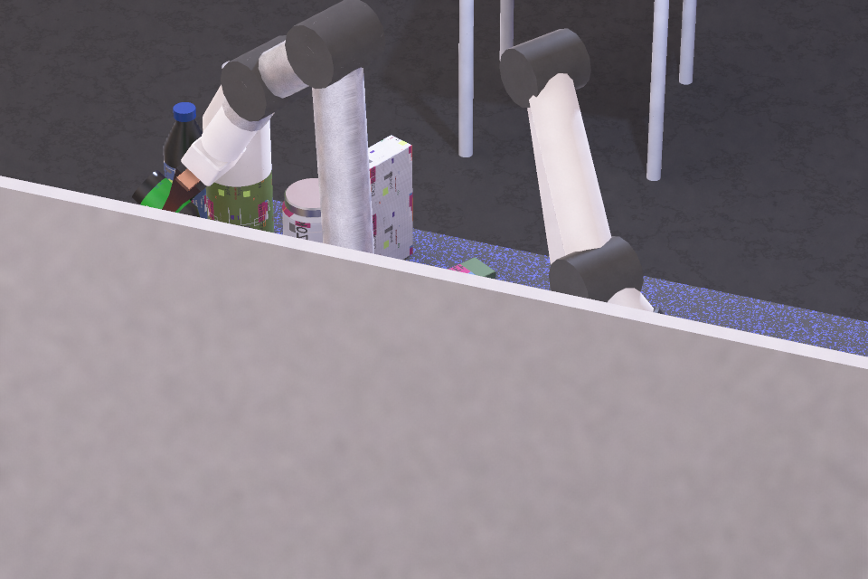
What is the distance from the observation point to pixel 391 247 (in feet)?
13.357

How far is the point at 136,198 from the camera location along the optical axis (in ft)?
12.933

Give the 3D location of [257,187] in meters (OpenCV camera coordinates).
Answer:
(-0.232, -0.133, 3.979)

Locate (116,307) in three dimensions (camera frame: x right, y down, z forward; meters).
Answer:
(-0.351, 0.019, 3.349)

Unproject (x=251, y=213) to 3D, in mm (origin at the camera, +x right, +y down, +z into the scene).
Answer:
(-240, -101, 3996)

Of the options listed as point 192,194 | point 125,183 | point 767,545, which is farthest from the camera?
point 125,183

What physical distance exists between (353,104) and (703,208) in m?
2.388

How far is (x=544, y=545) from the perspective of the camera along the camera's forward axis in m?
3.315

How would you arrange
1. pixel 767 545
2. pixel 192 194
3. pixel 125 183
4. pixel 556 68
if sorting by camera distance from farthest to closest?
pixel 125 183, pixel 192 194, pixel 556 68, pixel 767 545

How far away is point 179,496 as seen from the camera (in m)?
3.472

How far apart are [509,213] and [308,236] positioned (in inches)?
76.49

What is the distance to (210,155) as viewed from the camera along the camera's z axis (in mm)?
3829

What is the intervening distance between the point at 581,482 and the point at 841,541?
11.20 inches

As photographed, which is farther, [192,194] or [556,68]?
[192,194]

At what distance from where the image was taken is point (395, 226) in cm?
406.0

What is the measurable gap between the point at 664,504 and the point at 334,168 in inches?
25.95

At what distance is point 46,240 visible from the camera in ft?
10.932

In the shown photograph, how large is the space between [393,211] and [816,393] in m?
1.087

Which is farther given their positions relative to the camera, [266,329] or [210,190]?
[210,190]

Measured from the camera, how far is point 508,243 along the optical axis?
19.006 feet

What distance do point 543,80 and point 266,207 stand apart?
24.11 inches

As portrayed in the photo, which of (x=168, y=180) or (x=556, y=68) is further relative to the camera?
(x=168, y=180)

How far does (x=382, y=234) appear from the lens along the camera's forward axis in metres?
4.046
